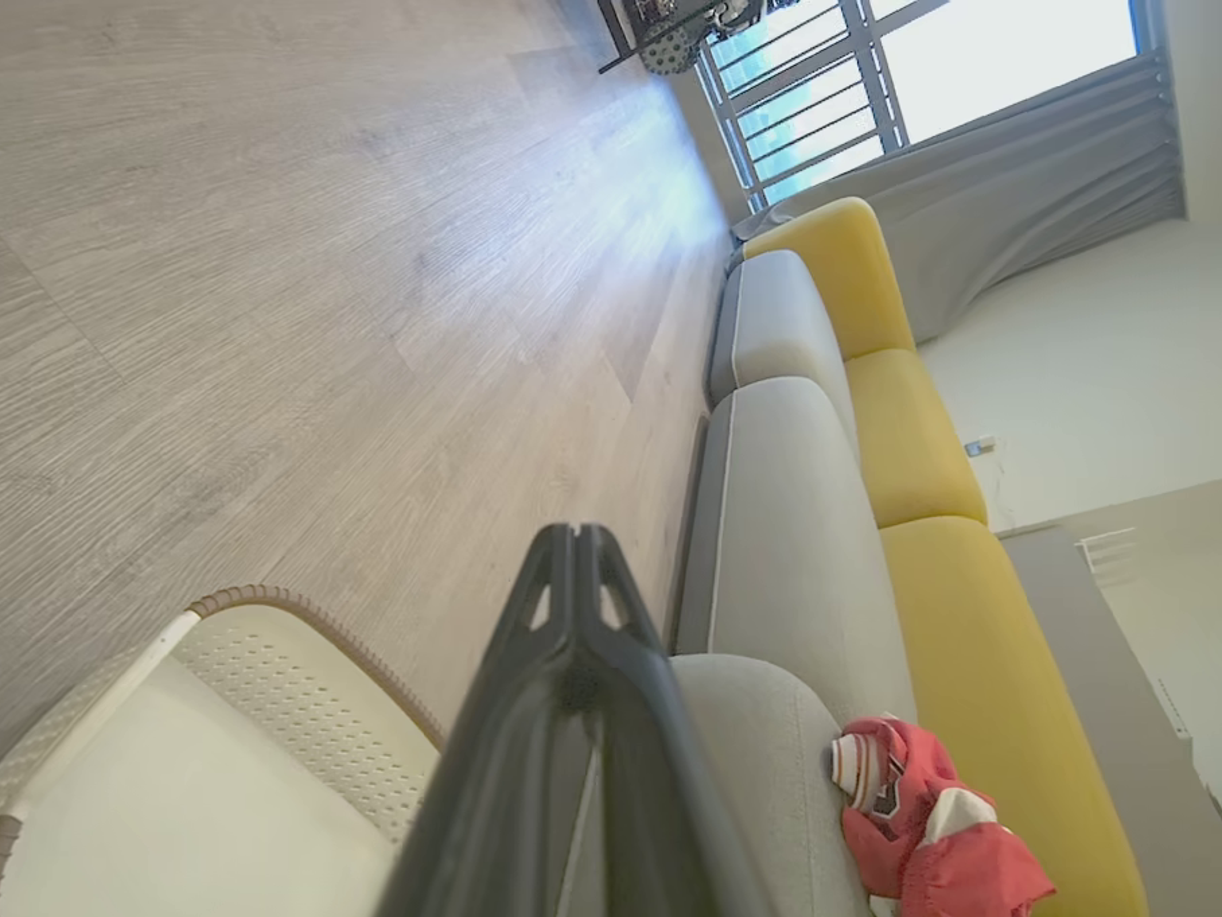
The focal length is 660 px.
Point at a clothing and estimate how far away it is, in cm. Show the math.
Pixel: (946, 863)
Edges: (862, 876), (996, 821)
Size in the image = √((996 - 862)² + (876 - 821)²) = 145 px
Actual size ≈ 12.3 cm
Depth = focal length × actual size / size in the image = 660 × 12.3 / 145 = 56.0 cm
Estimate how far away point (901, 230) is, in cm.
328.4
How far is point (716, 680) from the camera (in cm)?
71.4
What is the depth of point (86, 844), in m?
0.350
